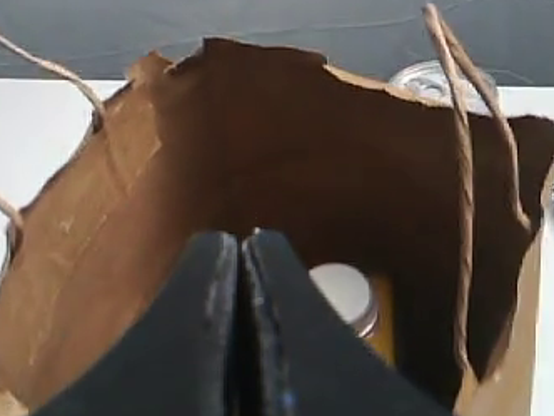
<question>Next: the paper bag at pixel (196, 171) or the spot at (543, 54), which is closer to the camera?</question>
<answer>the paper bag at pixel (196, 171)</answer>
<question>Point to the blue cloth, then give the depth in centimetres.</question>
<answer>not found</answer>
